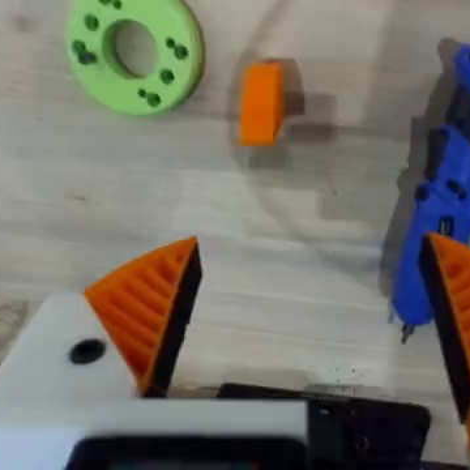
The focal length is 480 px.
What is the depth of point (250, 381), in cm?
44.8
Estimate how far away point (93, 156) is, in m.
0.37
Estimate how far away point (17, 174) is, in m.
0.38
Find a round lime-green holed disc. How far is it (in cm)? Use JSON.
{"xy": [135, 95], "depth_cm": 33.1}
